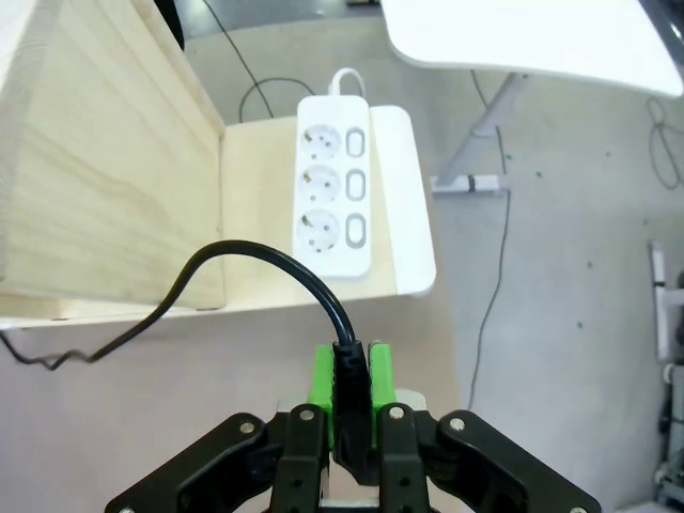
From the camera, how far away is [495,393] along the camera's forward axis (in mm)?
1235

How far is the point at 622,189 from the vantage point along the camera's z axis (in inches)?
52.63

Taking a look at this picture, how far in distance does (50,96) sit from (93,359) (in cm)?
39.0

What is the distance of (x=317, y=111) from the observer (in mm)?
347

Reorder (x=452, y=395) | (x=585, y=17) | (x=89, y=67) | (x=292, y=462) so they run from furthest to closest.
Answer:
1. (x=585, y=17)
2. (x=452, y=395)
3. (x=89, y=67)
4. (x=292, y=462)

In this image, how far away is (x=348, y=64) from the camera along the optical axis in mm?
1417

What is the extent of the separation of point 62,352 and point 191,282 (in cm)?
29.5

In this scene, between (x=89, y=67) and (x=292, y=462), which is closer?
(x=292, y=462)

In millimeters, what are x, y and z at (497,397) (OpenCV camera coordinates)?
(544, 463, 1233)

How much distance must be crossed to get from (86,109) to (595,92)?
1.95 m

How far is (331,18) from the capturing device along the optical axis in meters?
1.47

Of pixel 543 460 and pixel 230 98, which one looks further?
pixel 230 98

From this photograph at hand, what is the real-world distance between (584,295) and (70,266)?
1.55m

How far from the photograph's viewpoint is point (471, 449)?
0.09 m

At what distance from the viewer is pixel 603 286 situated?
1.28 m

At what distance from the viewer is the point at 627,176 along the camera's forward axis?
4.411ft

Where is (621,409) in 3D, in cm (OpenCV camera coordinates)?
(113.9, 59.1, 121.0)

